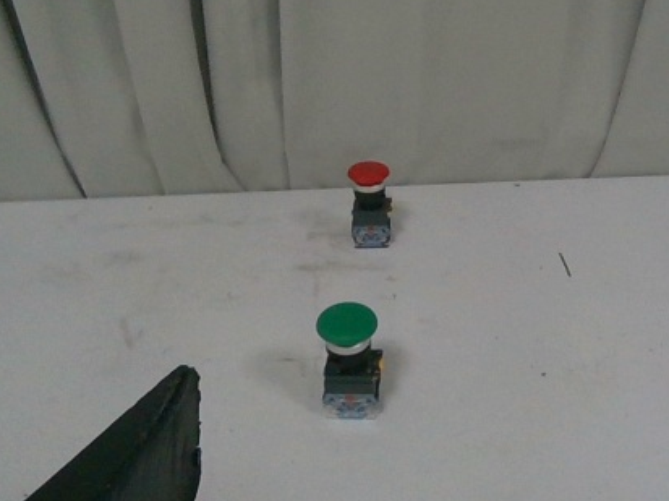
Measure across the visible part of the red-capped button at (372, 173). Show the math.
Real size ~ 3.6 cm
Edges: (349, 173), (389, 173)
Size in pixels = 389 - 349 = 40 px
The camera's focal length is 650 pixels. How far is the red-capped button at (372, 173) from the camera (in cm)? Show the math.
Depth = focal length * real size / size in pixels = 650 * 3.6 / 40 = 58.5 cm
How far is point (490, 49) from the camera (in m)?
0.613
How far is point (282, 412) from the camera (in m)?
0.441
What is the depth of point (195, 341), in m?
0.507
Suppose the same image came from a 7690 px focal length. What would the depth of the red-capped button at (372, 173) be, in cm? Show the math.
Depth = focal length * real size / size in pixels = 7690 * 3.6 / 40 = 692.1 cm
